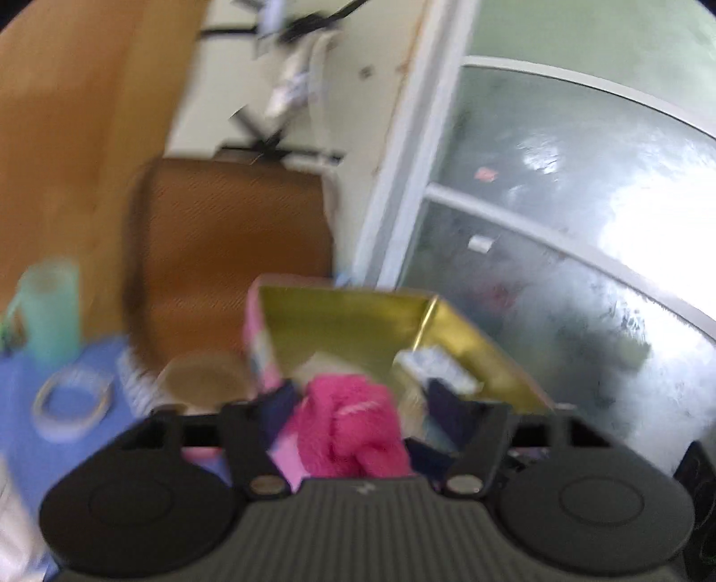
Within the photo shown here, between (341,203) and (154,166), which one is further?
(341,203)

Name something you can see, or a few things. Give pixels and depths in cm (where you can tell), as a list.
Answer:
- open gold-lined box (358, 323): 49.5 cm
- blue tabletop (67, 403)

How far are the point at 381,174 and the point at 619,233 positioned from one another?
44.3cm

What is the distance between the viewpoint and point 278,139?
1.456 feet

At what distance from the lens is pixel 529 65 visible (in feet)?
1.288

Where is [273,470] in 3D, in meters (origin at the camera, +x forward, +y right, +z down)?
(0.063, -0.020, 0.035)

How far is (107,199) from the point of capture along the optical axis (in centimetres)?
30.8

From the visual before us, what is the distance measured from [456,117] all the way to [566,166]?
0.714 feet

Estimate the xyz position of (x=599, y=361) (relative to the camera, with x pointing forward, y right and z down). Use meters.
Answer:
(0.391, 0.336, 0.079)

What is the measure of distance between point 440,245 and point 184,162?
0.428 meters

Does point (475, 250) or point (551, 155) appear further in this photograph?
point (475, 250)

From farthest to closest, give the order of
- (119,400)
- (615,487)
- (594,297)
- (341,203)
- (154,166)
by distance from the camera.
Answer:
(341,203) → (594,297) → (154,166) → (119,400) → (615,487)

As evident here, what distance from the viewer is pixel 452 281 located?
55.7cm

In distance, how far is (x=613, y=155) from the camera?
0.342 m

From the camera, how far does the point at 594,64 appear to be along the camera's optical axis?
322 millimetres

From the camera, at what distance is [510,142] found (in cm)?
44.5

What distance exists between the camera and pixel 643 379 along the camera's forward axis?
1.127 feet

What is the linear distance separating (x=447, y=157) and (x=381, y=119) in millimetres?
148
